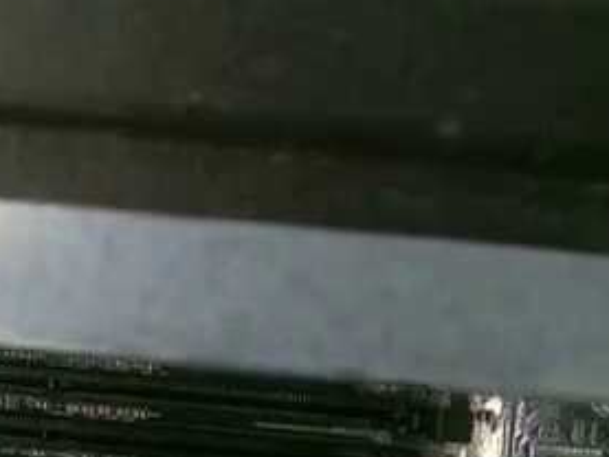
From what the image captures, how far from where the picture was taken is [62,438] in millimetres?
178

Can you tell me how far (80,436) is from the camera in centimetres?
17.8

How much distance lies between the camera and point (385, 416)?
18.4 cm

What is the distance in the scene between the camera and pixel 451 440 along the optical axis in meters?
0.18

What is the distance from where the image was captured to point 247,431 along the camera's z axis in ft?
0.60

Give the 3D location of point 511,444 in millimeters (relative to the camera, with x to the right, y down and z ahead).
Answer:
(43, 46, 194)

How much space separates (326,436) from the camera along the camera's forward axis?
0.19 metres

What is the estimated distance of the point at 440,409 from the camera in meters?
0.18

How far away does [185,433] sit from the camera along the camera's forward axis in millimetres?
182

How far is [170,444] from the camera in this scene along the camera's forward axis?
181mm
